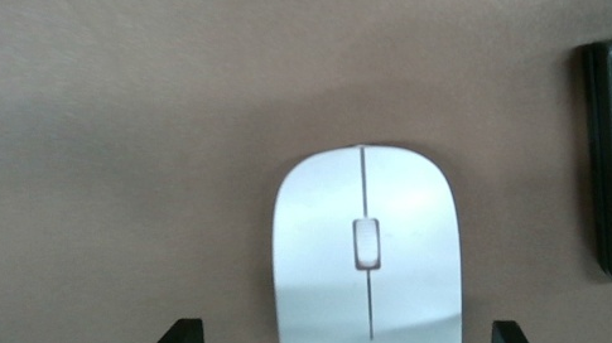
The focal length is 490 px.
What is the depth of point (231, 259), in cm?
16.4
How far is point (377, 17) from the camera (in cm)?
14.7
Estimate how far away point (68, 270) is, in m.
0.162
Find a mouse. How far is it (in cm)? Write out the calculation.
Position in the image: (367, 254)
Opposite edges: (275, 301), (461, 293)
Apparent size = sqrt((461 - 275)**2 + (301 - 293)**2) = 186 px
Physical size ~ 5.4 cm
Depth = focal length * physical size / apparent size = 490 * 5.4 / 186 = 14.2 cm
